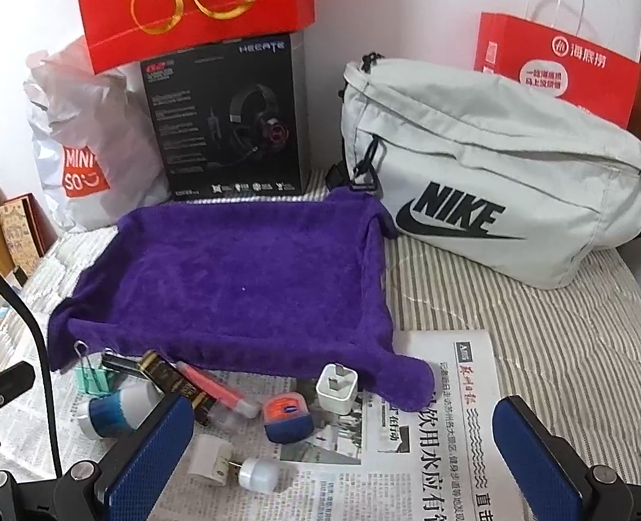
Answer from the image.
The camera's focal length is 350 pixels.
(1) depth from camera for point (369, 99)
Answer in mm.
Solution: It's roughly 348 mm from the lens.
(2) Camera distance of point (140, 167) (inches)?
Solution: Somewhere near 18.1 in.
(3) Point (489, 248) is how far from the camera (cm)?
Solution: Its depth is about 33.8 cm.
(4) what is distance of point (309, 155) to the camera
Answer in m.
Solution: 0.547 m or so.
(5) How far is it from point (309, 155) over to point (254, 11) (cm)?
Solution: That's roughly 26.1 cm.
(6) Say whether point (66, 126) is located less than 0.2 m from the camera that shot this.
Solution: no
